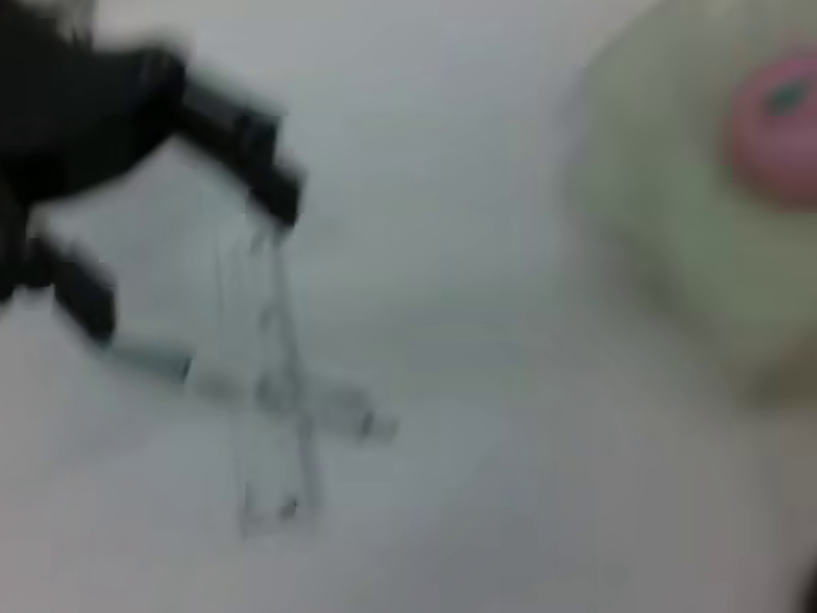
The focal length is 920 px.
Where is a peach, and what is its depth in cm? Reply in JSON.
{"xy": [782, 128], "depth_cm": 39.1}
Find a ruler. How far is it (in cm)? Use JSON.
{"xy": [264, 410], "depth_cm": 38.8}
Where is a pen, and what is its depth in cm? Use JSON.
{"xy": [336, 414], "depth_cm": 38.1}
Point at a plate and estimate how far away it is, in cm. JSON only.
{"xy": [680, 224], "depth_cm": 40.4}
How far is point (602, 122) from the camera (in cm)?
39.5
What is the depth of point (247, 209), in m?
0.464
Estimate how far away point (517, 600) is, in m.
0.326
